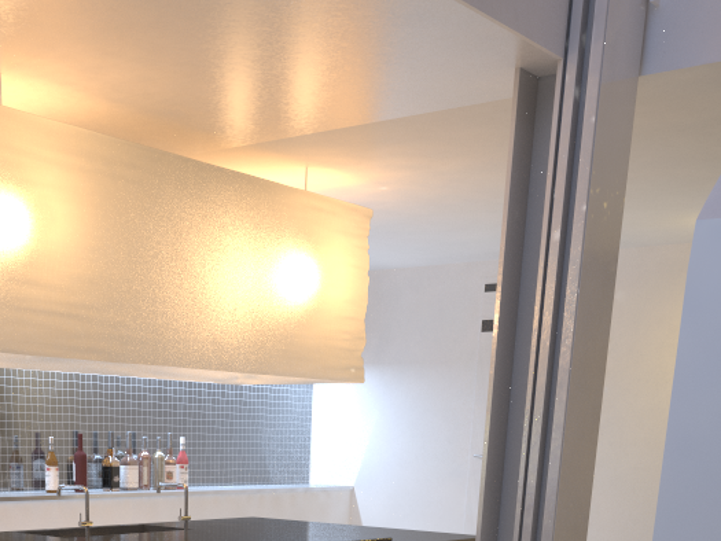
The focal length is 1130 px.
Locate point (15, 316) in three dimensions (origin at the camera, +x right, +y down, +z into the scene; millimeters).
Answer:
(-644, 66, 2249)

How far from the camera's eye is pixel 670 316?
4.10m

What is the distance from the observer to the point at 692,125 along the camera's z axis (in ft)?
8.85

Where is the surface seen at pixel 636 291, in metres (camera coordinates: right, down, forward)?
(0.91, 0.09, 4.18)

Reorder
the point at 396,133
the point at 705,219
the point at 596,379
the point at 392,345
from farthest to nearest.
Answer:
the point at 392,345, the point at 396,133, the point at 596,379, the point at 705,219

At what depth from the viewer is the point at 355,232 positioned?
3.16 metres

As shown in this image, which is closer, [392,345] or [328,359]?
[328,359]

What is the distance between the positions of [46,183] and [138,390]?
1814 mm

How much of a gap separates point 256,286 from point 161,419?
1467 millimetres

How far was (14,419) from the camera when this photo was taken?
11.9 feet

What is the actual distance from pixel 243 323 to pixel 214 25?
2.73ft

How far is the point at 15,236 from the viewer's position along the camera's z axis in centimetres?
227

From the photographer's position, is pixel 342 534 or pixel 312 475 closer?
pixel 342 534

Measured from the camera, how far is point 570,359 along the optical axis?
7.13 ft

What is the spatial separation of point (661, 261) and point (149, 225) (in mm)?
2125

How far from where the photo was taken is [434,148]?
289cm

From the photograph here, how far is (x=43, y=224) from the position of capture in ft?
7.64

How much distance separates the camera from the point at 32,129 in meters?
2.33

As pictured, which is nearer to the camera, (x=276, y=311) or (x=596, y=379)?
(x=596, y=379)

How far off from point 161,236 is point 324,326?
1.95 ft

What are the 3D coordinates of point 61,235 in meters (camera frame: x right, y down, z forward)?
(-0.57, -0.07, 2.36)

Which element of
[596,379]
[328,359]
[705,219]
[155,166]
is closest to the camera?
[705,219]

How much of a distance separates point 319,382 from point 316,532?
0.44 meters
